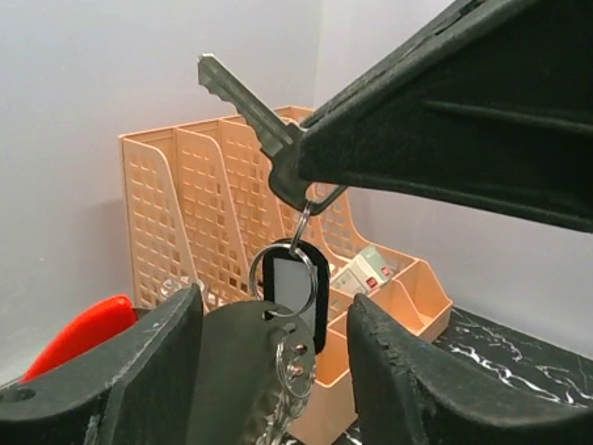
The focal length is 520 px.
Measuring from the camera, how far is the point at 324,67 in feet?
3.026

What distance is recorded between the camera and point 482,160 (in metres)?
0.133

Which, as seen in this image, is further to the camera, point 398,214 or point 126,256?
point 398,214

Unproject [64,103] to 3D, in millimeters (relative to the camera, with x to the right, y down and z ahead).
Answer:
(-274, -141, 601)

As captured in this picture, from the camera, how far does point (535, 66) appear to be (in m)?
0.124

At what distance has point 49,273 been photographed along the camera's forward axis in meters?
0.633

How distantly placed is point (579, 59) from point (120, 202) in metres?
0.646

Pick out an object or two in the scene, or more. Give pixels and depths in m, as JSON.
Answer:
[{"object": "orange slotted desk organiser", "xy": [169, 198], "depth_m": 0.573}]

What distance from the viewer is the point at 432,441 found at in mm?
66

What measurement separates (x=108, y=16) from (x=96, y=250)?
0.295 metres

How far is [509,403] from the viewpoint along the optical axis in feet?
0.233

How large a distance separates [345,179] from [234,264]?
0.534m

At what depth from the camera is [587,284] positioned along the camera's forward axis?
0.738 metres

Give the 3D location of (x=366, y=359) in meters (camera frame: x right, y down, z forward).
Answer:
(0.015, 0.030, 0.113)

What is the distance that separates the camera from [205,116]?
772mm

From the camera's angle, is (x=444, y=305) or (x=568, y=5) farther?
(x=444, y=305)

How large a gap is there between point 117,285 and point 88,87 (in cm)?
27.2

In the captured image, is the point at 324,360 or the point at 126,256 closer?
the point at 324,360
